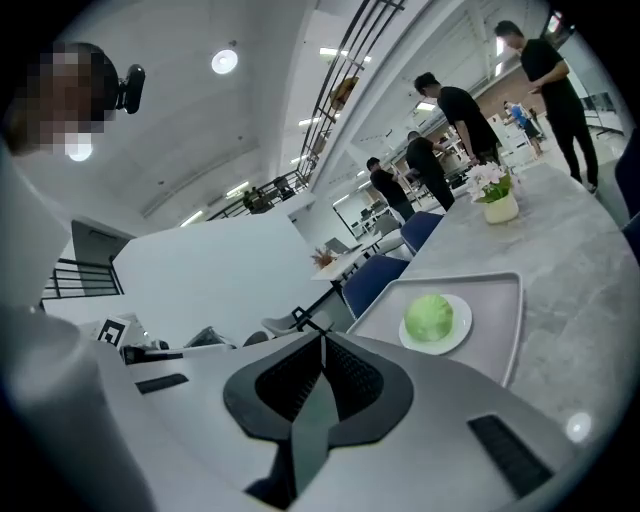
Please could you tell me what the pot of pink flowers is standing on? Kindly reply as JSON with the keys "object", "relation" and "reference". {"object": "pot of pink flowers", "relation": "on", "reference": "grey table"}
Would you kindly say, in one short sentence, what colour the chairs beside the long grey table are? The chairs beside the table are dark blue.
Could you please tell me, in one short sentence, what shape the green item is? The green item is round, like a ball.
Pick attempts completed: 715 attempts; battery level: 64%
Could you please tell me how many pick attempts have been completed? 715 attempts
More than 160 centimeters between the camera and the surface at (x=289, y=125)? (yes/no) Yes
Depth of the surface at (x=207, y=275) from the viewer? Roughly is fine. ~230 centimeters
